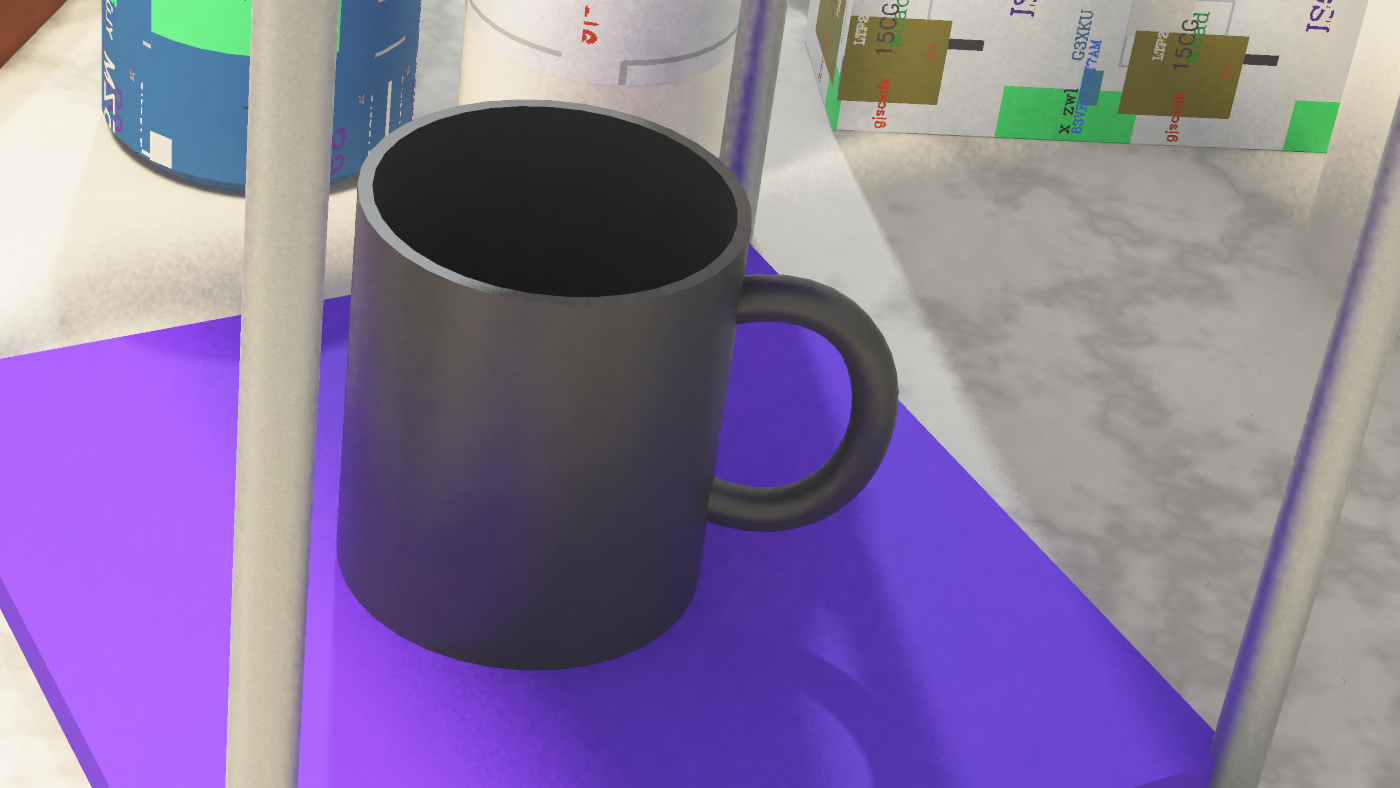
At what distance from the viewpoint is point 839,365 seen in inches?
28.56

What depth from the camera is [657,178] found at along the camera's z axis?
0.628 m

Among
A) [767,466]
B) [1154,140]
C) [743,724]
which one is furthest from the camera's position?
[1154,140]

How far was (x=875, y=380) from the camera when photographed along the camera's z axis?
607 mm

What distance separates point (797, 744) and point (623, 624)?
0.045 metres

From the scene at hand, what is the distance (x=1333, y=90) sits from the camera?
856 millimetres

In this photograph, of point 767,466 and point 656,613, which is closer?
point 656,613

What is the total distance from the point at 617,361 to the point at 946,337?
204 mm

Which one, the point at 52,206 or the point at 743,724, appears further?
the point at 52,206

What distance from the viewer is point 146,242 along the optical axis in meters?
0.752

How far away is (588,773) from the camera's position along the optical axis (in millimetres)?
590

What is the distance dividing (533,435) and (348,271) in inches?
7.33

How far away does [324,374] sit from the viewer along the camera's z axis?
696 mm

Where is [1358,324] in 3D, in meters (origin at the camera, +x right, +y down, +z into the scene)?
(0.125, -0.013, 0.551)

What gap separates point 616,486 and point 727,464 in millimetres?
96

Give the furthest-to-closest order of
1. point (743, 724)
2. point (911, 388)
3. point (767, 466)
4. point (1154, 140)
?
point (1154, 140), point (911, 388), point (767, 466), point (743, 724)

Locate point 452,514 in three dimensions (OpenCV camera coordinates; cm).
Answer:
(-5.1, 2.5, 59.5)

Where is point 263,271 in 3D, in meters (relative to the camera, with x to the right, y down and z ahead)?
(-0.063, -0.018, 0.418)

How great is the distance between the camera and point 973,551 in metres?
0.668

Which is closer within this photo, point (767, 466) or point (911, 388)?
point (767, 466)

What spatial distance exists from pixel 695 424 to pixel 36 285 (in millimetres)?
214

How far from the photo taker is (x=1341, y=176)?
2.591 feet

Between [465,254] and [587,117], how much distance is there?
43 millimetres
